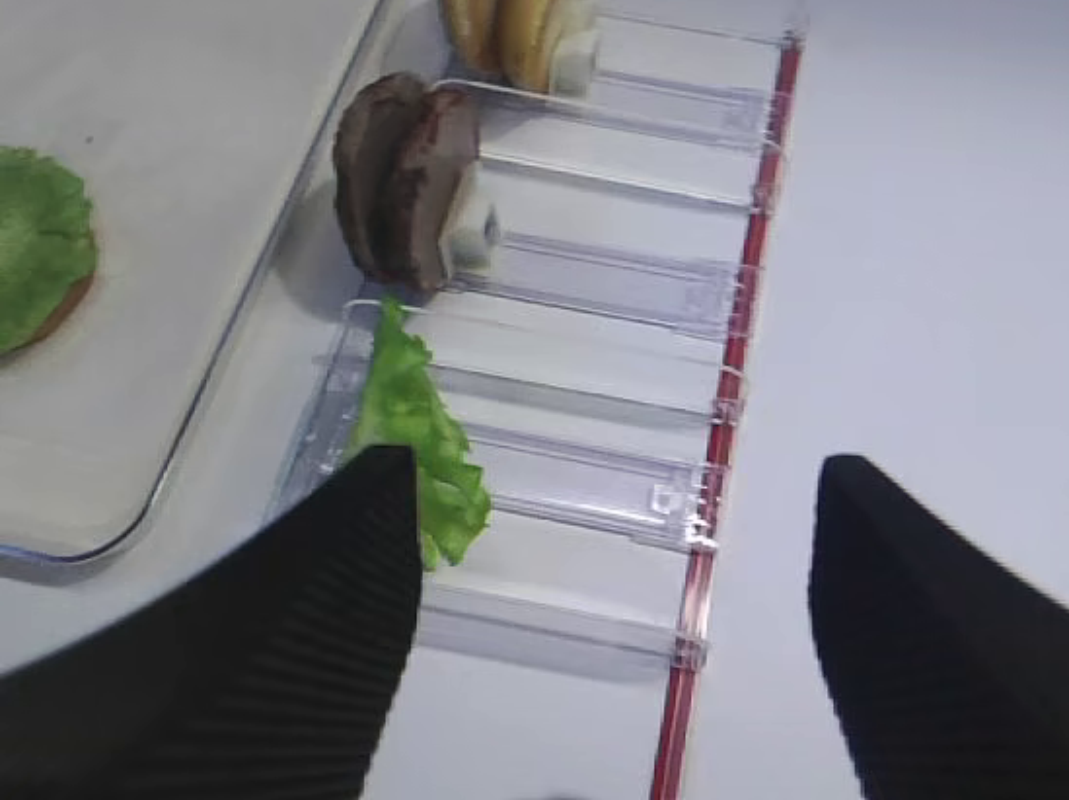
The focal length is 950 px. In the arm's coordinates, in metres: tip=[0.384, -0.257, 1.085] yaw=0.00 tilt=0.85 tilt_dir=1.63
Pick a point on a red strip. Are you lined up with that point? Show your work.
Red strip: pixel (752, 254)
Spot straight below the gripper: (663, 691)
Error right in the image: about 0.046 m
Error up in the image: about 0.202 m
Image right, in the arm's axes = (cos(yaw), sin(yaw)) = (cos(0.00), sin(0.00)) = (1.000, 0.000)
Image up, in the arm's axes = (-sin(yaw), cos(yaw)) = (0.000, 1.000)
Move = error right * image right + error up * image up = 0.046 * (1.000, 0.000) + 0.202 * (0.000, 1.000) = (0.046, 0.202) m
Target = tip + move = (0.384, -0.257) + (0.046, 0.202) = (0.430, -0.055) m
Length of the move = sqrt(0.046^2 + 0.202^2) = 0.207 m
Lined up (within 0.02 m)? 0.207 >= 0.02, so no
